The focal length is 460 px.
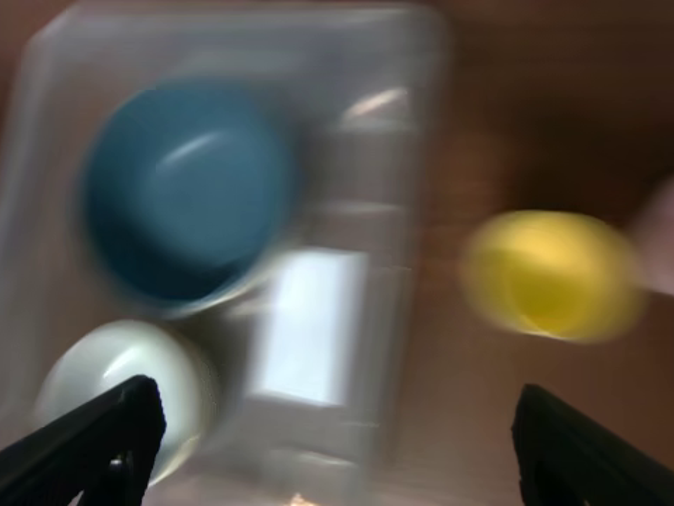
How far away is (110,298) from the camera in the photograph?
426 mm

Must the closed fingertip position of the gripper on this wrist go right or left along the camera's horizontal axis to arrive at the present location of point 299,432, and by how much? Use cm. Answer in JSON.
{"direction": "left", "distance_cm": 2.9}

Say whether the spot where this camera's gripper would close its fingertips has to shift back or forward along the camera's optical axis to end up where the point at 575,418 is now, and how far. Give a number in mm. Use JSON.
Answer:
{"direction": "back", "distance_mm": 18}

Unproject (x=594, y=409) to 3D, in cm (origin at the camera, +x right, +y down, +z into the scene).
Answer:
(18.5, 11.3, 32.7)

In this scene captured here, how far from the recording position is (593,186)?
35.3cm

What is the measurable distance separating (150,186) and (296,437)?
0.240 metres

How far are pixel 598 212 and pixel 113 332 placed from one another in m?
0.393

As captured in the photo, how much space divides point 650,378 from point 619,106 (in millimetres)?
208

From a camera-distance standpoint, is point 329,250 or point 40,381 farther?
point 40,381

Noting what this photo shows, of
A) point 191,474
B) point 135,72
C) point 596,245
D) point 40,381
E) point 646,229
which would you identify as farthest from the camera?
point 135,72

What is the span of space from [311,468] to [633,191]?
32.9 cm

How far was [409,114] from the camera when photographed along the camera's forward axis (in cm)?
39.3

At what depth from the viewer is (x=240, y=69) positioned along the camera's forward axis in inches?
17.10

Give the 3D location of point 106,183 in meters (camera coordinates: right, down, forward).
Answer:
(-0.179, -0.054, 0.348)

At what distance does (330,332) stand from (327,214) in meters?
0.099

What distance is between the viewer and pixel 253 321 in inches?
15.36

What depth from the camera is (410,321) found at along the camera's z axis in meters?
0.365

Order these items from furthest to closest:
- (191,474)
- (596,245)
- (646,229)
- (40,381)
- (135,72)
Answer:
1. (135,72)
2. (40,381)
3. (191,474)
4. (646,229)
5. (596,245)

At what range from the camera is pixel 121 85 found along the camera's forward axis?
464mm

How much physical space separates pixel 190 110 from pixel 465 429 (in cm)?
32.1

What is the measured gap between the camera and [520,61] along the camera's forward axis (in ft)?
1.248

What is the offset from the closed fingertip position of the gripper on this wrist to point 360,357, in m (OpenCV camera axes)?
(0.020, 0.050, 0.272)

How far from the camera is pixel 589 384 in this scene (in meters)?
0.331

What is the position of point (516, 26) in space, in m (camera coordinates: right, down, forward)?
(0.152, -0.193, 0.386)

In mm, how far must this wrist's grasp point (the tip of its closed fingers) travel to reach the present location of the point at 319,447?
294

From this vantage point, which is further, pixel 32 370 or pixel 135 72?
pixel 135 72
